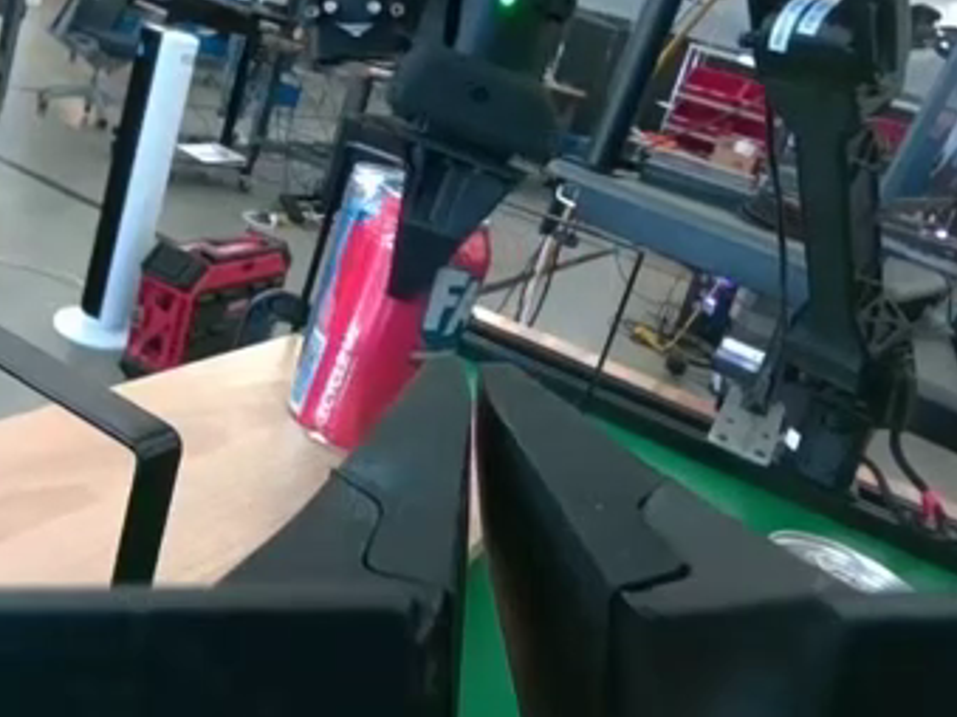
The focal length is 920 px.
1. In 3D, how far are the fingertips from the red Fanta can?
[a] 64 cm [b] 282 cm [c] 135 cm [d] 31 cm
[d]
